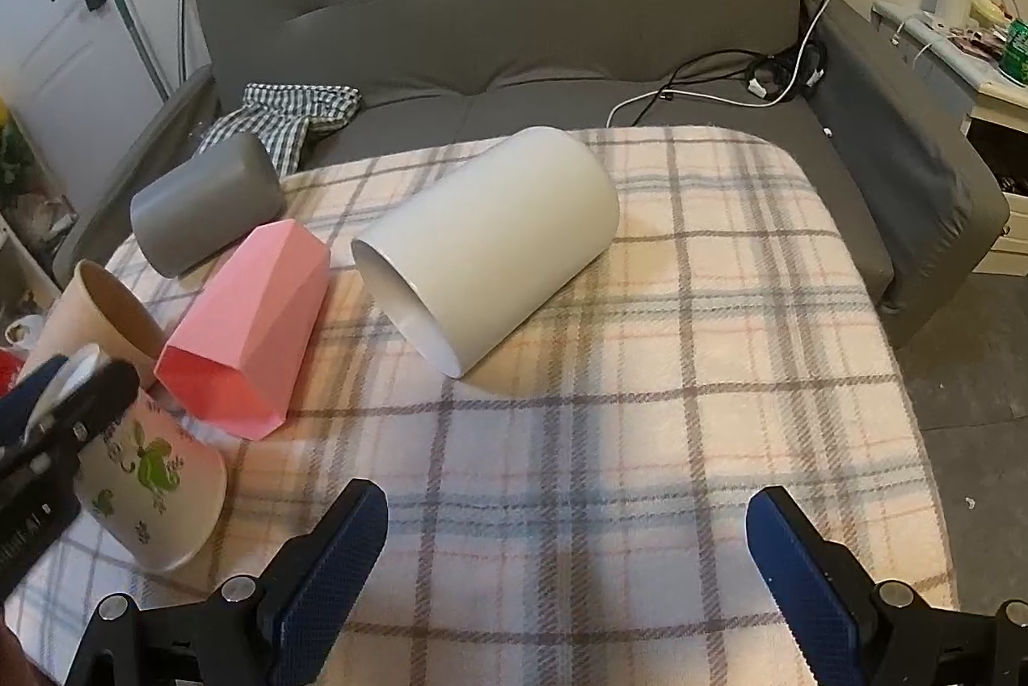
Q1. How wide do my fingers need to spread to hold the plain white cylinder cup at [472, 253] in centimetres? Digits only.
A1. 6.4

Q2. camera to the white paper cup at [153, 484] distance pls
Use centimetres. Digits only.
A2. 13.5

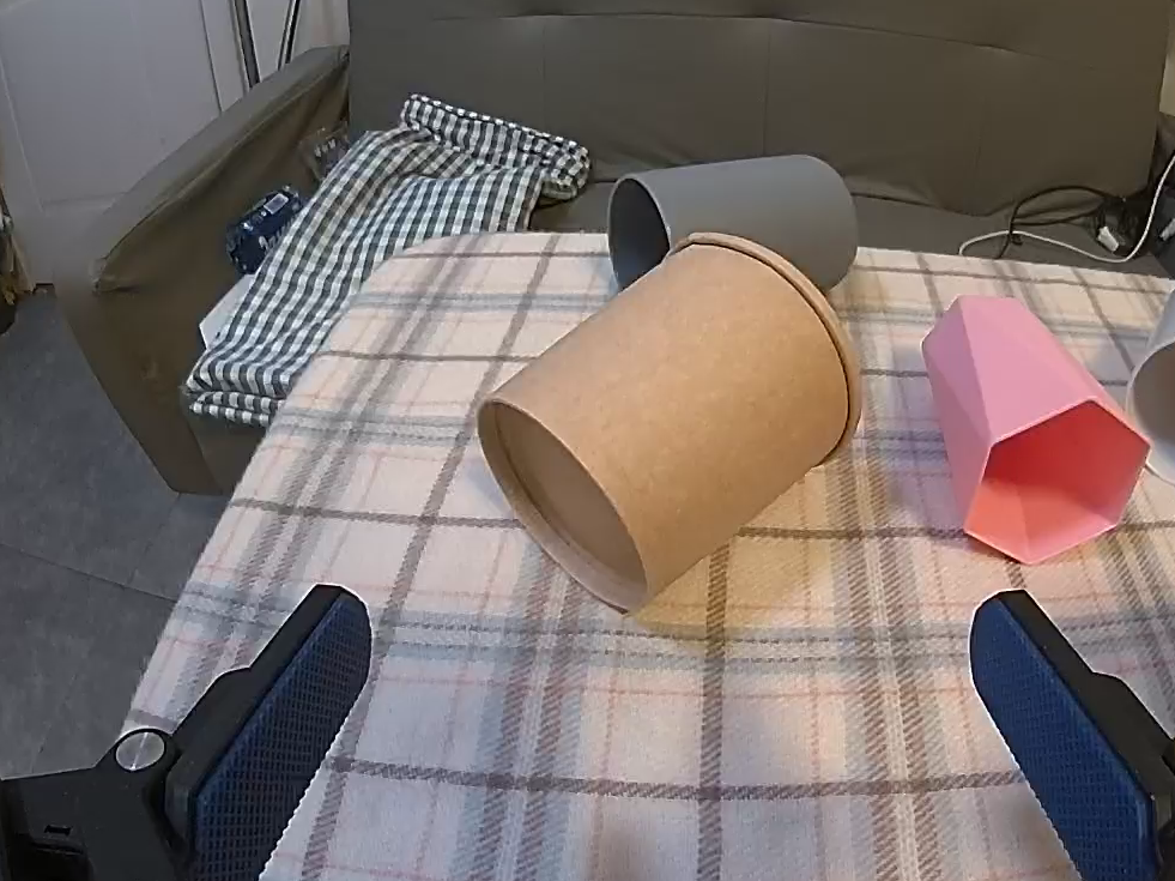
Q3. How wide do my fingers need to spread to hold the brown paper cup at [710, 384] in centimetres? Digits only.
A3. 7.1

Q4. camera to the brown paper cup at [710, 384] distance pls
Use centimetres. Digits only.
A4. 19.1

